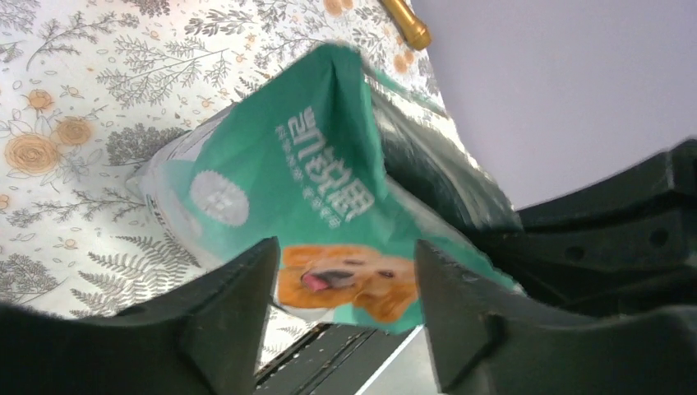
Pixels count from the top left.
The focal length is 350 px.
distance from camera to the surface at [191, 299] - 8.2 cm
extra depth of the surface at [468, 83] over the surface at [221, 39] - 30.8 cm
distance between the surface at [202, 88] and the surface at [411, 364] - 57.2 cm
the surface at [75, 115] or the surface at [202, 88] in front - the surface at [75, 115]
